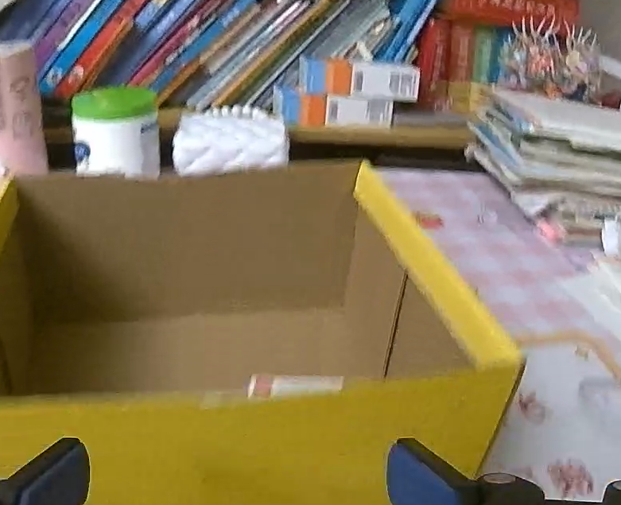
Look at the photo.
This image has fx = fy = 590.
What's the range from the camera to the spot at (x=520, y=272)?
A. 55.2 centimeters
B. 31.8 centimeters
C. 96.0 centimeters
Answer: A
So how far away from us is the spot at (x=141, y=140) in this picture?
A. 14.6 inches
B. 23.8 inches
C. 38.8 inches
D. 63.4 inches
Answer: B
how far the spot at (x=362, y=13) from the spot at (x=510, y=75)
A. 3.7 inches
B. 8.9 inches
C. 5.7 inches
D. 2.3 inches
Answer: B
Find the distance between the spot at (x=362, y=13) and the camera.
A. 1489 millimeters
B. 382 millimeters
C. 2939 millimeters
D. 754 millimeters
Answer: D
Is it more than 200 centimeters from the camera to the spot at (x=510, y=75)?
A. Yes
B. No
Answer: B
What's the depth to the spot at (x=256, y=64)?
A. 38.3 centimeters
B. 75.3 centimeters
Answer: B
